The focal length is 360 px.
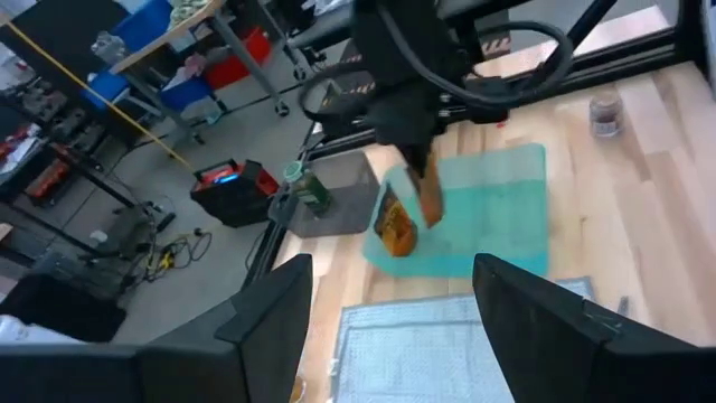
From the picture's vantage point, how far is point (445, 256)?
0.470 m

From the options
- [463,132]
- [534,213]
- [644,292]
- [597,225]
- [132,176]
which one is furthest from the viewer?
[132,176]

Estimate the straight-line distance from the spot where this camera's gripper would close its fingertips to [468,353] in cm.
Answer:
39.0

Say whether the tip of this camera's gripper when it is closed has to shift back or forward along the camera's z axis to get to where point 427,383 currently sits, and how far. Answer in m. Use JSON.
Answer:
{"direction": "forward", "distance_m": 0.334}

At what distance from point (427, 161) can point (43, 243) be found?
3258mm

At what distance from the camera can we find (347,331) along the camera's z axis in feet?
1.789

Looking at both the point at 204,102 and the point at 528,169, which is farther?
the point at 204,102

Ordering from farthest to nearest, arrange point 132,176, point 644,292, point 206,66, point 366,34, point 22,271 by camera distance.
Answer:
point 132,176 > point 206,66 > point 22,271 > point 644,292 > point 366,34

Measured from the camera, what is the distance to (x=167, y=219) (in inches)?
121.30

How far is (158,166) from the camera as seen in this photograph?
4.030m

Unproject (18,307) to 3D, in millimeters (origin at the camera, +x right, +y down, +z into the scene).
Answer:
(-1887, 564, 1976)

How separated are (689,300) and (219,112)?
168.17 inches

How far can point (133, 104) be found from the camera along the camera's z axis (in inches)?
142.18

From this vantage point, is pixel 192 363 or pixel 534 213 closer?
pixel 192 363

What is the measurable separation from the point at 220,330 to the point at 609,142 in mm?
622

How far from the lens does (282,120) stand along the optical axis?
10.481 ft

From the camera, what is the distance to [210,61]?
3125mm

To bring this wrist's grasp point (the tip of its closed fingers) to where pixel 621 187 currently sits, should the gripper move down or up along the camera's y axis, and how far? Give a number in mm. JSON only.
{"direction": "up", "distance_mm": 42}

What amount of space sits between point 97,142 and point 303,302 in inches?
249.38

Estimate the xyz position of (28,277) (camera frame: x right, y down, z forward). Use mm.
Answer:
(-2000, 434, 2156)

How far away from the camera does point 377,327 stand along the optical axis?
1.724ft

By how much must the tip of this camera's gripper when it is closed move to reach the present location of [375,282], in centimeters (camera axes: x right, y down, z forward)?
(1.3, 10.6, 47.2)

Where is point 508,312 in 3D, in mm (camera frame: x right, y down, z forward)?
(35, 26, 85)

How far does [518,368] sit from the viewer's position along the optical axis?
0.269 feet

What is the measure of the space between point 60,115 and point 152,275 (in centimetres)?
404.3

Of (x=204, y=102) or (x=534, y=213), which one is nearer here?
(x=534, y=213)
